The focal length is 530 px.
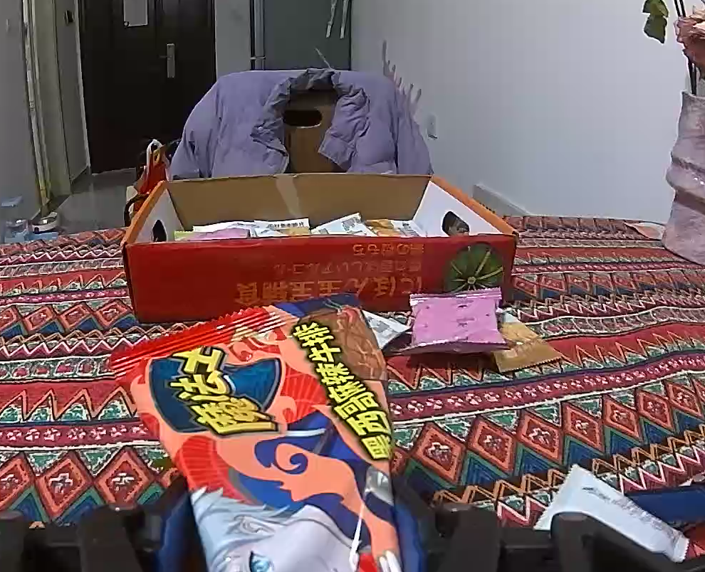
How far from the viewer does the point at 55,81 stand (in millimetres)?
3407

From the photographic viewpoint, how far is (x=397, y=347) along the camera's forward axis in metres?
0.395

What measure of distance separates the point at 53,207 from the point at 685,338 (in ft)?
12.842

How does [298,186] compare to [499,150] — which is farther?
[499,150]

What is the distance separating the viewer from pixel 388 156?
124.8cm

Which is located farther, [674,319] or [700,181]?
[700,181]

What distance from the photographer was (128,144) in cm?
434.5

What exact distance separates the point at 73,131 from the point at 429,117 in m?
3.325

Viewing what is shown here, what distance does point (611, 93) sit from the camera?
39.13 inches

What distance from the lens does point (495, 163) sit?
152.3cm

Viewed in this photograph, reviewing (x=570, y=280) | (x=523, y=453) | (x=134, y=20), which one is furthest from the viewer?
(x=134, y=20)

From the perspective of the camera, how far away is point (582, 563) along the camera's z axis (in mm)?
74

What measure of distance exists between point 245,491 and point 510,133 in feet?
4.809

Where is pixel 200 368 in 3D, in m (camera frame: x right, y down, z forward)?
(-0.043, 0.023, 0.147)

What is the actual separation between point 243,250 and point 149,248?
2.86 inches

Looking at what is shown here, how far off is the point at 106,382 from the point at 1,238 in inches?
105.27

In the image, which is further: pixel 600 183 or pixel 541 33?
pixel 541 33

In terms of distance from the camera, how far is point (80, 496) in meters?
0.239

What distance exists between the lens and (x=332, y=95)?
122.3 cm

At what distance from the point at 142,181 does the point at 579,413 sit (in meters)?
1.619

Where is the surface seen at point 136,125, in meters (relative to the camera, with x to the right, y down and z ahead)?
(-1.860, -1.471, 4.298)

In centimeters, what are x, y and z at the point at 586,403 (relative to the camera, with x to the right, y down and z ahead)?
(16.6, 7.7, 34.2)

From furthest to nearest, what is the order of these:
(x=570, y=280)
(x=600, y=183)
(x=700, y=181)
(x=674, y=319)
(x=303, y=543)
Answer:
(x=600, y=183)
(x=700, y=181)
(x=570, y=280)
(x=674, y=319)
(x=303, y=543)
